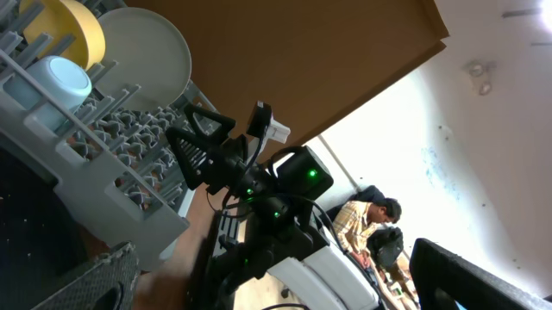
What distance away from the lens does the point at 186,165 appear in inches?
13.41

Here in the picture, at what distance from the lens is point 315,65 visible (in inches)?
33.68

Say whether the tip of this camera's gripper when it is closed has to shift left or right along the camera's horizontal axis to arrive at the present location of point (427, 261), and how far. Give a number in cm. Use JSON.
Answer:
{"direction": "right", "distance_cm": 4.7}

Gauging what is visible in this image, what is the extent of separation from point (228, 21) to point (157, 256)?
26.34 inches

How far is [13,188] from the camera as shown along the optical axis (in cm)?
30.4

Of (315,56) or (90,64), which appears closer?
(90,64)

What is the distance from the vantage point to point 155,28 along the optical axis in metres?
0.55

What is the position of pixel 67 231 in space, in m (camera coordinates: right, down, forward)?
(-0.236, 0.085, 0.313)

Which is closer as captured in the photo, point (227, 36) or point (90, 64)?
point (90, 64)

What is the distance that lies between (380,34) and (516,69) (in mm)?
2239

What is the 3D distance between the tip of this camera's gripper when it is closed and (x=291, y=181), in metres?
0.31

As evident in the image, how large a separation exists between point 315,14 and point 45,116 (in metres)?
0.72

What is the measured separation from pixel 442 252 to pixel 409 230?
3.06 m

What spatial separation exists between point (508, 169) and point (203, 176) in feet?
10.19

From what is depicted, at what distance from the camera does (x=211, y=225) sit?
60.7 centimetres

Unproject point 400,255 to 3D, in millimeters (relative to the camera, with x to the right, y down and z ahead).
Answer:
(1023, 821, 2296)

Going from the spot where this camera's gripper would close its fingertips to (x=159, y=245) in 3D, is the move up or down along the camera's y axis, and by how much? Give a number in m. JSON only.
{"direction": "down", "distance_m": 0.087}

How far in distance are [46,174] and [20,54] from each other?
0.17 meters

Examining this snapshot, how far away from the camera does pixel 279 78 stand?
0.86 meters

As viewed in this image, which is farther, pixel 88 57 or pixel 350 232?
pixel 350 232

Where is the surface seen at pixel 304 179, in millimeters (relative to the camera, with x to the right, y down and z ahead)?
(41, 34, 403)

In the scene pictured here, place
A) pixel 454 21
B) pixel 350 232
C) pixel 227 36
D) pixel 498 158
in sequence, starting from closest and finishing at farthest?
pixel 227 36 < pixel 350 232 < pixel 454 21 < pixel 498 158

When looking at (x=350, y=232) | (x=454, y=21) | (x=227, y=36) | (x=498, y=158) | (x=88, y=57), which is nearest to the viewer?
(x=88, y=57)

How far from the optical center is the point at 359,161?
2.60 meters

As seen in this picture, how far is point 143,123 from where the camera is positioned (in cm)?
53.0

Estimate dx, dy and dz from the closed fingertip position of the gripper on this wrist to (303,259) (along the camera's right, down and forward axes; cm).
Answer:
(4.3, 12.9, 34.3)

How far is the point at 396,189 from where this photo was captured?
265.8cm
